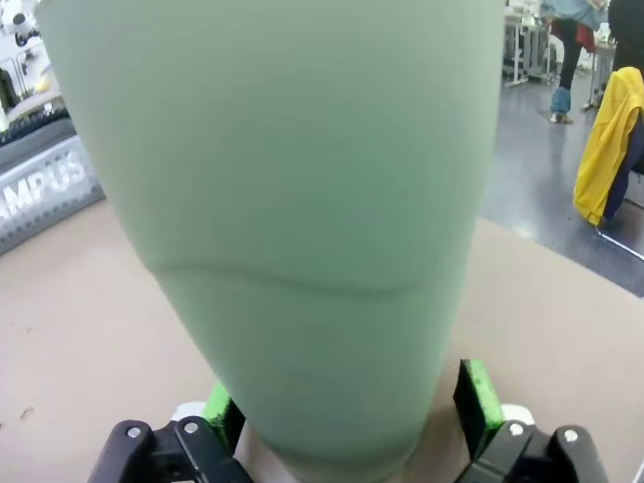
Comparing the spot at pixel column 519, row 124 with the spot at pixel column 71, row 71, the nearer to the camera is the spot at pixel column 71, row 71.
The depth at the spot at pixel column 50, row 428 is 153 mm.
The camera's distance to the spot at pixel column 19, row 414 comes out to 159 mm.
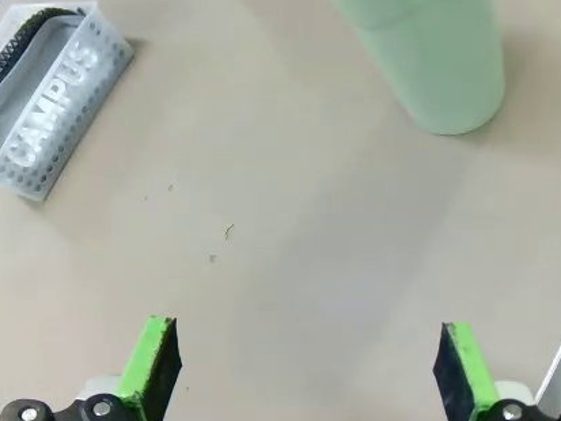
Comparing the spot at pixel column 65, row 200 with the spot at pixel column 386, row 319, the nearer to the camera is the spot at pixel column 386, row 319.
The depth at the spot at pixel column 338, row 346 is 265 mm.
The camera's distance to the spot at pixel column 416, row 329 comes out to 249 mm.
